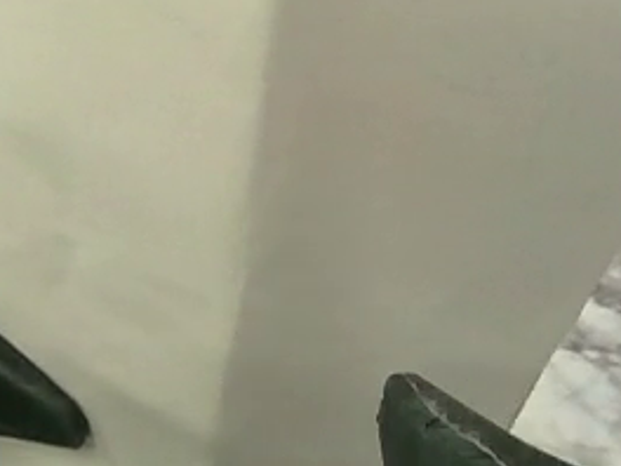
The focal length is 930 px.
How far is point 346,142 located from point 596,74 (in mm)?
46

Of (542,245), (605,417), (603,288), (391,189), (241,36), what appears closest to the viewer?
(241,36)

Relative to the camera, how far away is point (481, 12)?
14.8 centimetres

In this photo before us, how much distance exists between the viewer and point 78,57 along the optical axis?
0.491ft

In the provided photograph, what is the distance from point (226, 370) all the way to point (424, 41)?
67 mm

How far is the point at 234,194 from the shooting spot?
0.15 meters

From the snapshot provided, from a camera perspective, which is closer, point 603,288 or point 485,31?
point 485,31

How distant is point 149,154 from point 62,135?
0.059 feet

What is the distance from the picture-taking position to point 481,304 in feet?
0.61

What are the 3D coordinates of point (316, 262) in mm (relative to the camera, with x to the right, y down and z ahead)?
(1, 5, 162)

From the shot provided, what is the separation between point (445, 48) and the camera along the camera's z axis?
14.9cm

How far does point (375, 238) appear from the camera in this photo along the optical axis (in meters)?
0.16

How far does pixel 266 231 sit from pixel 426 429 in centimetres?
4.6

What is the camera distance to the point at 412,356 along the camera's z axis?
7.29 inches

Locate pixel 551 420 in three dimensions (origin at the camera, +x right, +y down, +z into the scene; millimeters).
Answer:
(136, 107, 547)

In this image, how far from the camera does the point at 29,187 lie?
0.551 feet

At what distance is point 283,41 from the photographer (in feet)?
0.45

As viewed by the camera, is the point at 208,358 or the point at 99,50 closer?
the point at 99,50

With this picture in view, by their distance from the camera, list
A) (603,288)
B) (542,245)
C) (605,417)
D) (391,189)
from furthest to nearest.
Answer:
(603,288), (605,417), (542,245), (391,189)

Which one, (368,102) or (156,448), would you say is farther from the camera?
(156,448)

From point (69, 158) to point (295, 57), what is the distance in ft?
0.15

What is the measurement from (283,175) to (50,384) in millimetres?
77

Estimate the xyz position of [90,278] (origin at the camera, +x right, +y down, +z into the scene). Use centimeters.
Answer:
(-4.2, 0.9, 17.2)
